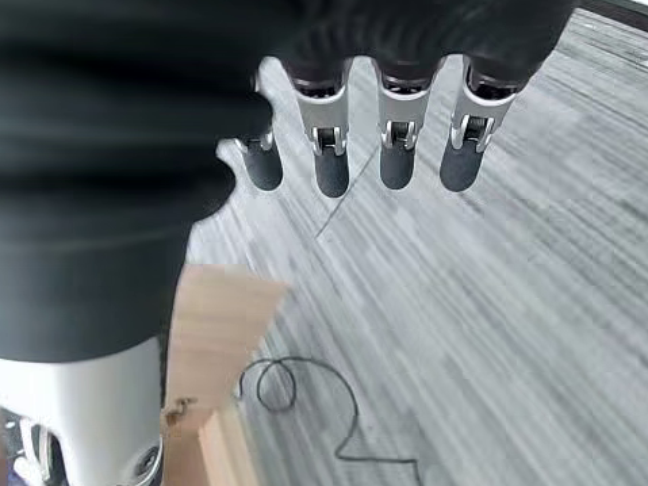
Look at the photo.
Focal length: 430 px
- distant one of the point at (413,482), the point at (460,155): point at (413,482)
- closer one (the point at (214,190), the point at (273,284)): point at (214,190)
- camera-nearest of the point at (255,335) and the point at (125,417): point at (125,417)
- the point at (595,183) z distance from camera (meters): 0.670
- distance the point at (125,417) to the point at (214,190) (meters): 0.040
